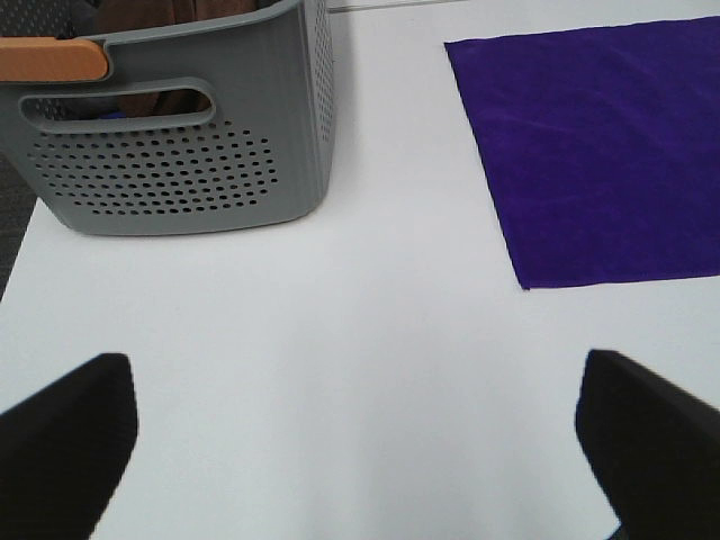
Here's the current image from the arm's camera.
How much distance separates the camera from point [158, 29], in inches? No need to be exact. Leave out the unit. 12
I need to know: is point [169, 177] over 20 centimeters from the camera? yes
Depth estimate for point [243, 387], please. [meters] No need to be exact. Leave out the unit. 0.39
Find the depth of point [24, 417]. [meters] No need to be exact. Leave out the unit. 0.09
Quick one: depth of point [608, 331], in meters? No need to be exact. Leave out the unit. 0.39
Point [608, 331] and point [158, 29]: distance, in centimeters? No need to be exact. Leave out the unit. 35
